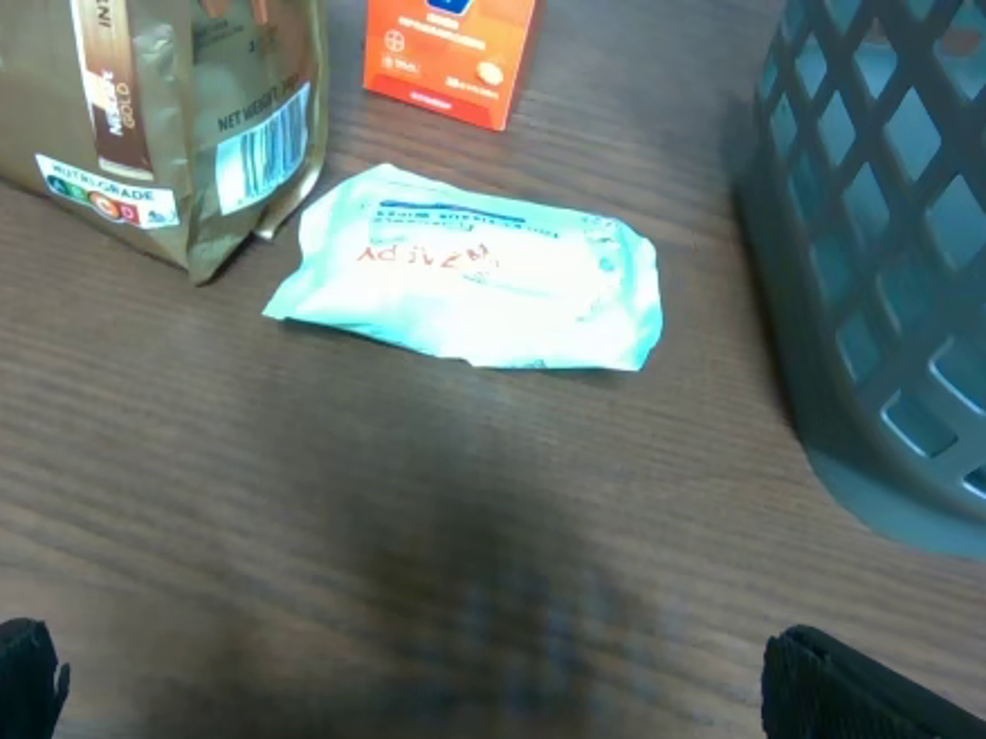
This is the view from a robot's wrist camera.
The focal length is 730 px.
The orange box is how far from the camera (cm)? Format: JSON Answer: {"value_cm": 30.1}
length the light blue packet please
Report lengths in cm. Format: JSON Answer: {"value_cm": 12.7}
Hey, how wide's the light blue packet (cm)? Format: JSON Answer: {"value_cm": 5.6}
